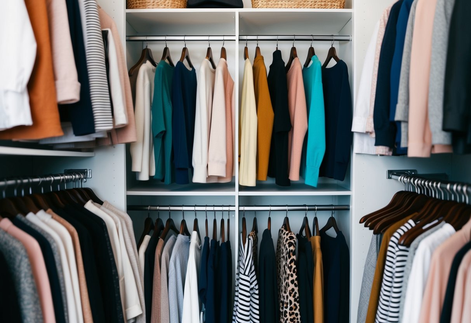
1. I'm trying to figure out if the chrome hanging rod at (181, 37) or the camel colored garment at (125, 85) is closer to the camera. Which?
camel colored garment
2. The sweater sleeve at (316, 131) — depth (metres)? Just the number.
2.527
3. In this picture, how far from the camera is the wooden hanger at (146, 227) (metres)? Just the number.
2.640
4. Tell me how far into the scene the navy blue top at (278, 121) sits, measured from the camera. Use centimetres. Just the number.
251.9
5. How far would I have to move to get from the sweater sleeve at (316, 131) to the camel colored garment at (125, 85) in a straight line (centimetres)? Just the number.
93.4
